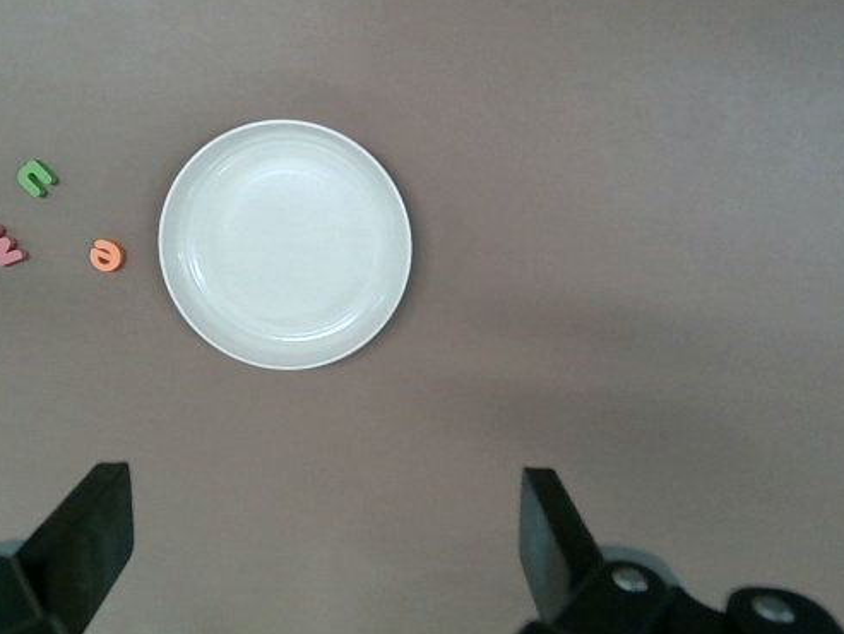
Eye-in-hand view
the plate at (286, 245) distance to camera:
53.7 centimetres.
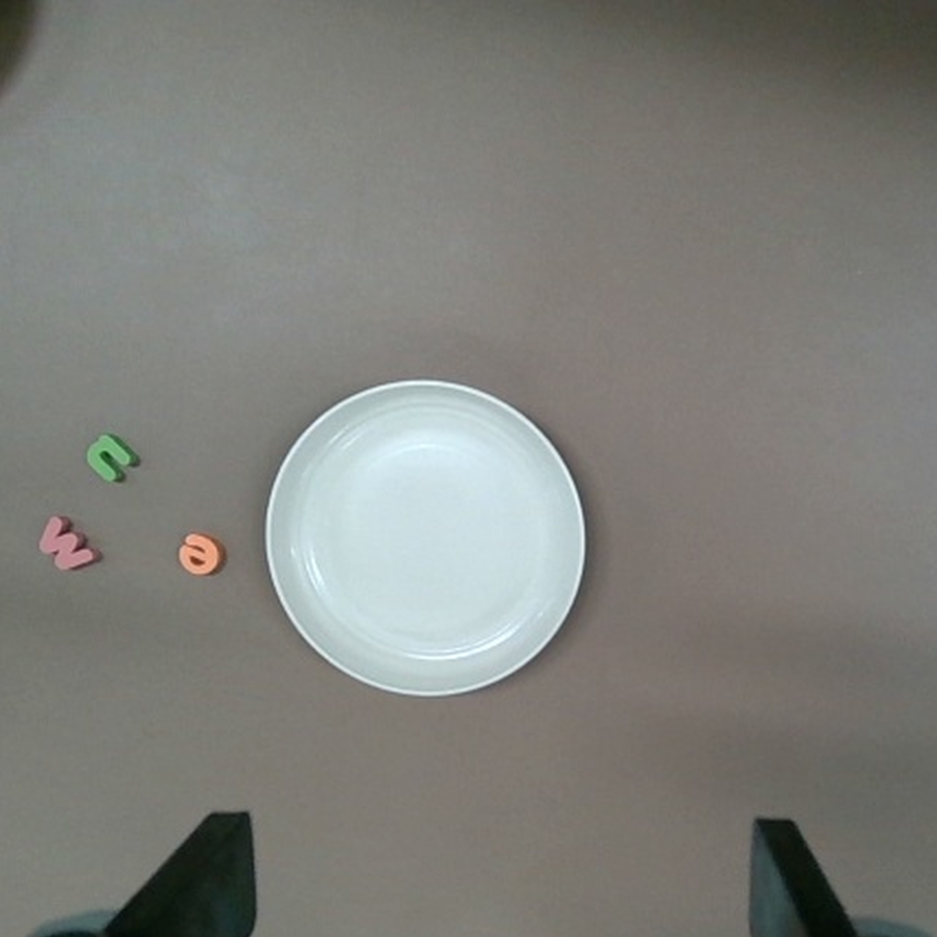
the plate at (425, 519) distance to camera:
54.4 centimetres.
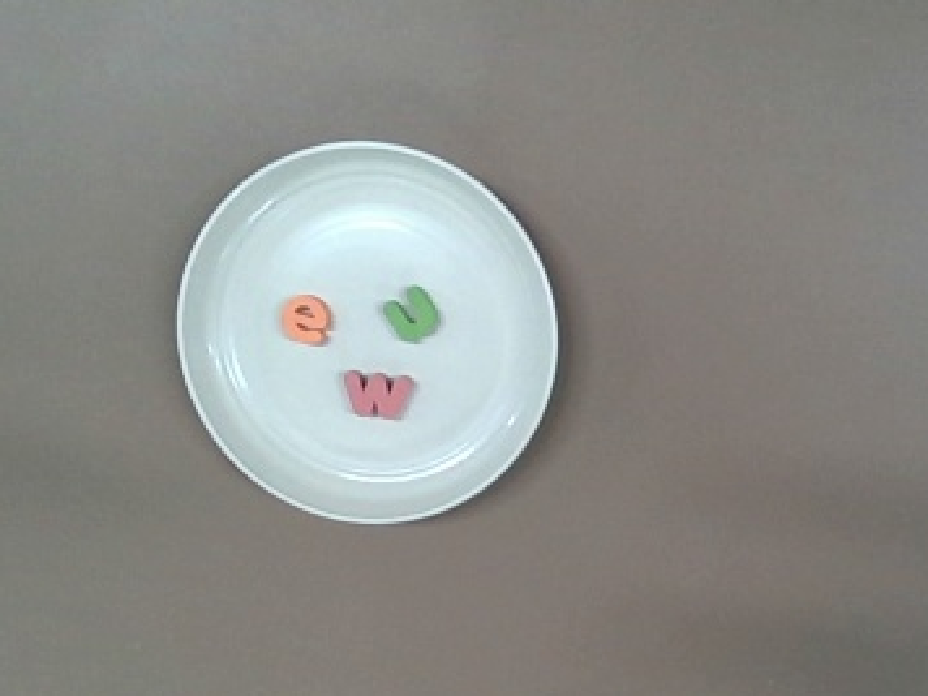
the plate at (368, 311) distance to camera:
53.7 centimetres.
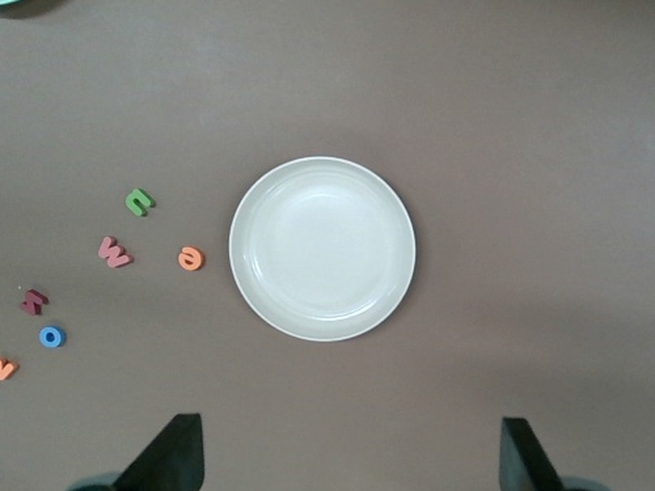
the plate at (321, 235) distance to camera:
55.4 centimetres.
